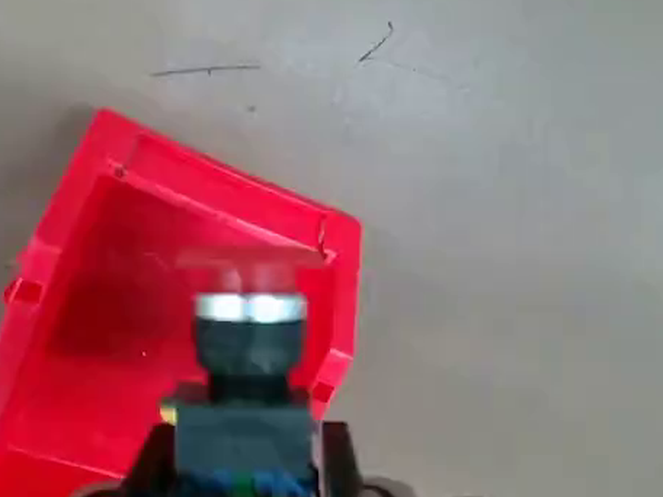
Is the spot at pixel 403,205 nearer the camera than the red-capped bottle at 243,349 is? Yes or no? No
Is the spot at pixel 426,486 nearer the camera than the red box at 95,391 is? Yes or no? No
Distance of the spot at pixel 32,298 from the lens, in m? Maybe 0.166 m.
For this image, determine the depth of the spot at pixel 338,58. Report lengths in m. It's 0.241 m away.
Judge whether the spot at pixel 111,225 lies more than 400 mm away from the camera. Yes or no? No
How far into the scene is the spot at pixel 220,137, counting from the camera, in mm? 238 mm, roughly.
